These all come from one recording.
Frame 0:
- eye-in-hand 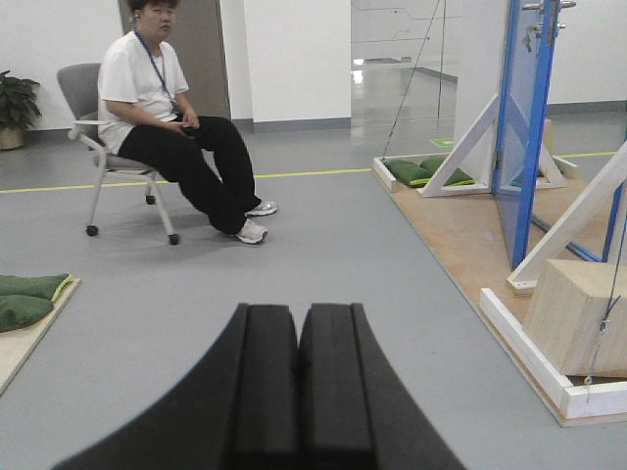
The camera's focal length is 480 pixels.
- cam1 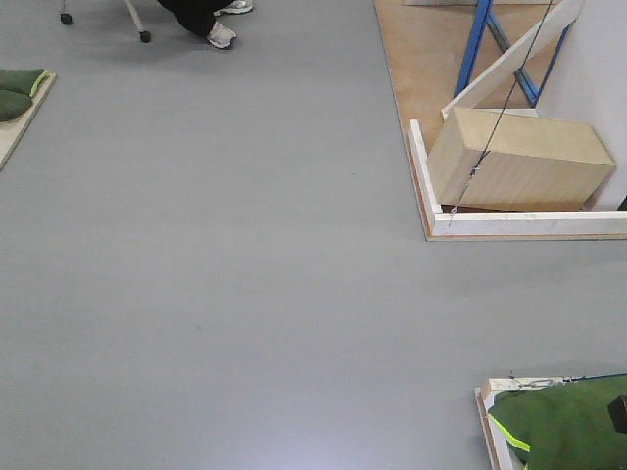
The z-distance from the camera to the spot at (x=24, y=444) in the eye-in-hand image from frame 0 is 1.26 m.
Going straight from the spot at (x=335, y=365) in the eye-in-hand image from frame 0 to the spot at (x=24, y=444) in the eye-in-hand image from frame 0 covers 1.48 m.
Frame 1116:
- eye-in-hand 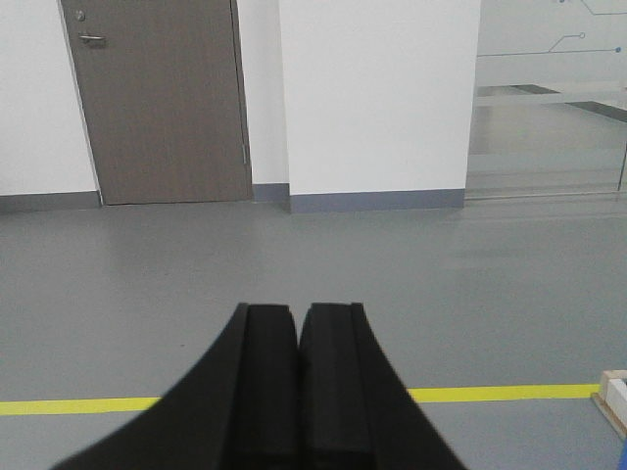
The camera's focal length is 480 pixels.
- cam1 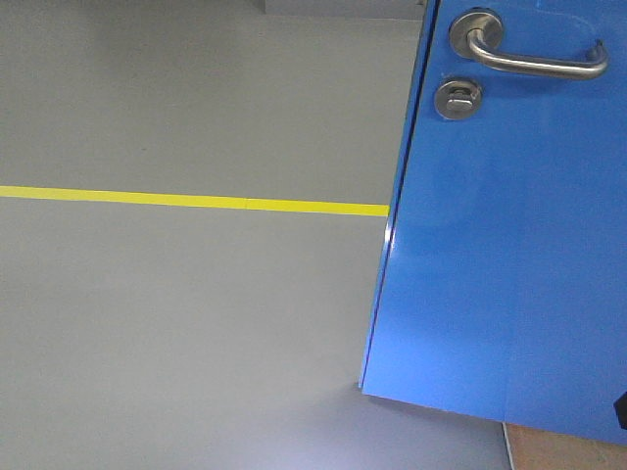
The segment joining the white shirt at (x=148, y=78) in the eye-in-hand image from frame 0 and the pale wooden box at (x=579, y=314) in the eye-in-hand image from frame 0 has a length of 1.96 m.
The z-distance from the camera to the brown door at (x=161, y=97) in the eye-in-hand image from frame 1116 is 2.69 m.
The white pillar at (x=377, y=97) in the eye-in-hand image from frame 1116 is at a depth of 2.45 m.
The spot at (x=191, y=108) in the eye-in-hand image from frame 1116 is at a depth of 2.71 m.
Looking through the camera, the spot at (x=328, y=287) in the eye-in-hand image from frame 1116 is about 1.91 m away.
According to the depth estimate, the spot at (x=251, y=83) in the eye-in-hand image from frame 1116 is 2.67 m from the camera.
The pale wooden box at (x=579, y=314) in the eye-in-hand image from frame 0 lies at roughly 1.24 m from the camera.
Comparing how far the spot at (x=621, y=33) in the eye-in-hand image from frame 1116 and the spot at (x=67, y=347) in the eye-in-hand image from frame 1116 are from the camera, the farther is the spot at (x=621, y=33) in the eye-in-hand image from frame 1116.
